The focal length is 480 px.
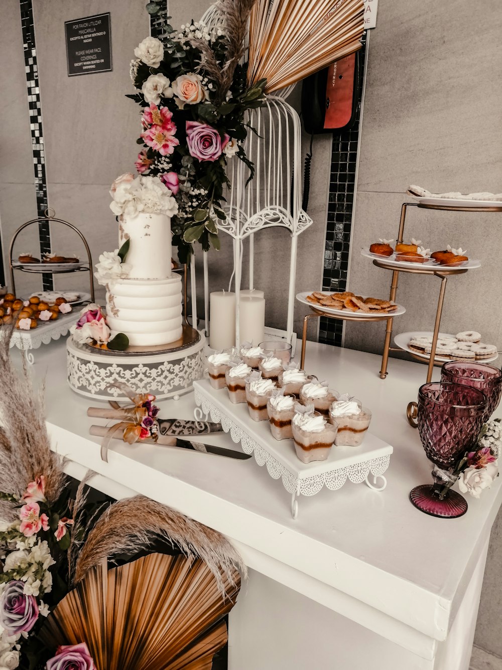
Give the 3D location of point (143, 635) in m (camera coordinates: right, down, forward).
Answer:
(-0.18, 0.51, 0.82)

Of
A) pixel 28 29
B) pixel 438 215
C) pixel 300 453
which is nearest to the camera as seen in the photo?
pixel 300 453

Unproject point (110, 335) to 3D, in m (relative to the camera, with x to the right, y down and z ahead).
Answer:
(-0.33, 0.00, 1.14)

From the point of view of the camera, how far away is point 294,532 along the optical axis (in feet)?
2.32

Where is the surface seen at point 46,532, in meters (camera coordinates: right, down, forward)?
(-0.39, 0.38, 0.92)

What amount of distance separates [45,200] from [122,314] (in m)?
1.44

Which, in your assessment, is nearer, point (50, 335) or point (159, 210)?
point (159, 210)

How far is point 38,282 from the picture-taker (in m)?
2.47

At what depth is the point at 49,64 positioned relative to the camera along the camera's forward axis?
6.97ft

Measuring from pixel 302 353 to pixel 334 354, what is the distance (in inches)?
10.7

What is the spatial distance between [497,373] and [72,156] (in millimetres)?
1955

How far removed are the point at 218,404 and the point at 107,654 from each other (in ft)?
1.51

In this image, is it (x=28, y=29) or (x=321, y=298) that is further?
(x=28, y=29)

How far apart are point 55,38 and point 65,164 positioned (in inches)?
20.3

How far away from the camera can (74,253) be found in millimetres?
2252

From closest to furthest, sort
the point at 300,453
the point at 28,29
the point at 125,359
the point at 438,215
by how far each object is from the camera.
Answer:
the point at 300,453
the point at 125,359
the point at 438,215
the point at 28,29

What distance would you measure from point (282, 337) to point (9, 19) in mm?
1990

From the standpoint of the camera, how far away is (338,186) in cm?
148

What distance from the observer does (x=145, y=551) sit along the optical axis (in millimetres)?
1149

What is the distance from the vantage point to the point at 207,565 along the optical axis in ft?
2.71

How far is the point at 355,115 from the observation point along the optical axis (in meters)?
1.38

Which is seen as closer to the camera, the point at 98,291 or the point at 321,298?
the point at 321,298

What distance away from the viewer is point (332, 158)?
1.48 metres
